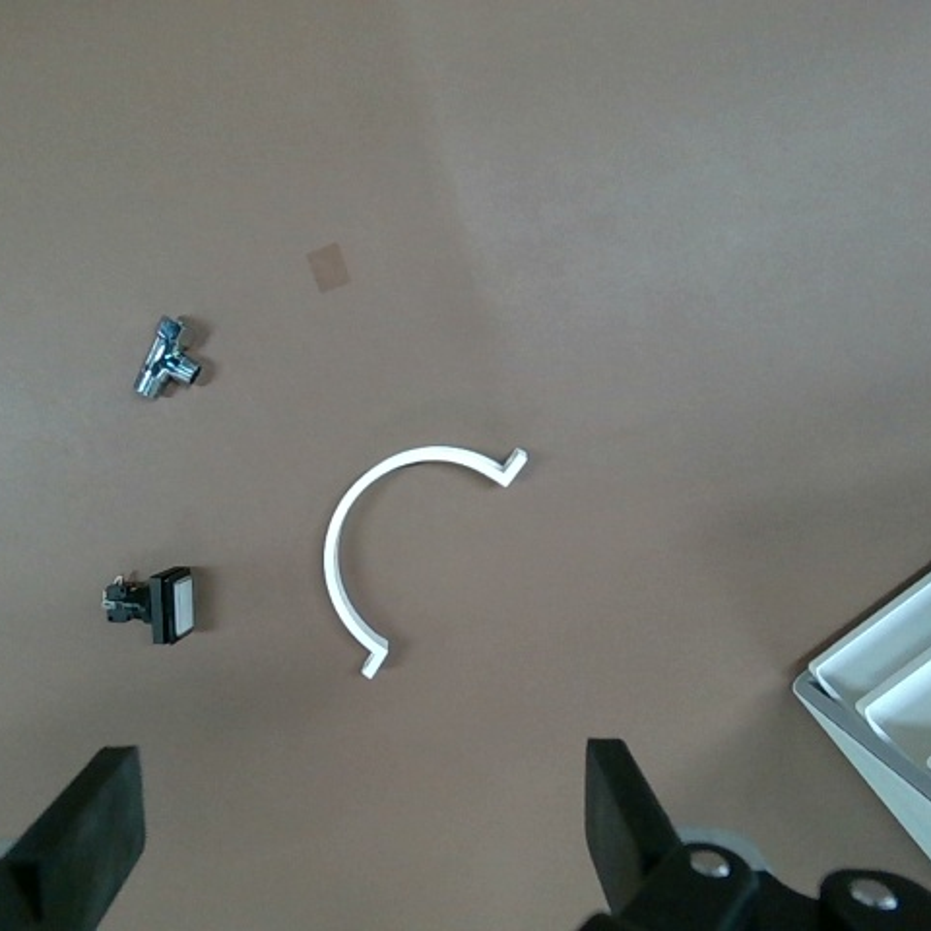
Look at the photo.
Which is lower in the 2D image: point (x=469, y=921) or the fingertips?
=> Point (x=469, y=921).
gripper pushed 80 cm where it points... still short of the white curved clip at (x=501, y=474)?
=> No.
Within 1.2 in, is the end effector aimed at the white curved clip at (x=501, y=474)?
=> No.
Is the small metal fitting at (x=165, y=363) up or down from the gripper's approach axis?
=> up
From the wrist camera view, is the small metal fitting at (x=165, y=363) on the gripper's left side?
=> Yes.
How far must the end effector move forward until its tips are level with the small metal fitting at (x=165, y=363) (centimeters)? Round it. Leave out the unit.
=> 38
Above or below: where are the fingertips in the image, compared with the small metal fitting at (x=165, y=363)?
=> Below.
